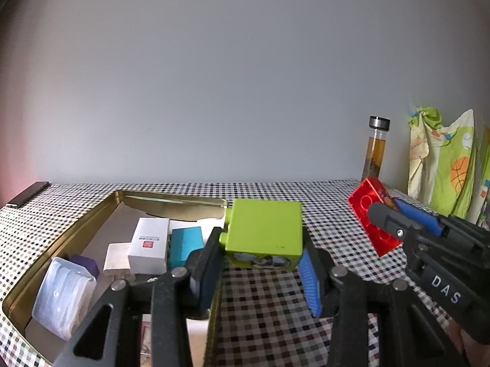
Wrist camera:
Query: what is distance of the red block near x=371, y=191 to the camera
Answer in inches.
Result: It's about 6.4 inches away.
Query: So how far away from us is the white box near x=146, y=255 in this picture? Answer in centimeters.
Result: I'd say 17.4 centimeters.
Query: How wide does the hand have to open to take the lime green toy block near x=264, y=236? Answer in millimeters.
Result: That'd be about 39 millimeters.
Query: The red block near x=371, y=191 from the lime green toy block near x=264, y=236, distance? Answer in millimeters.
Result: Looks like 113 millimeters.
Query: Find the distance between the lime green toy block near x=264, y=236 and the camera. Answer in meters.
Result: Somewhere near 0.102 meters.
